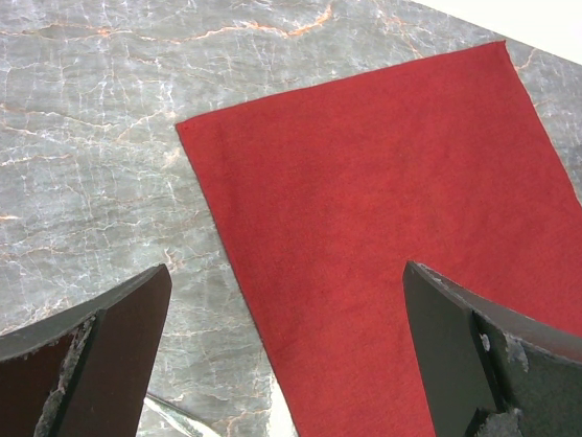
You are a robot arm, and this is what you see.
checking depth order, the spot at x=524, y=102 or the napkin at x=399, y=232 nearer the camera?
napkin at x=399, y=232
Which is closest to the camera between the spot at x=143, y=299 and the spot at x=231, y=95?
spot at x=143, y=299
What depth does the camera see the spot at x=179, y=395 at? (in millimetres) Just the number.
359
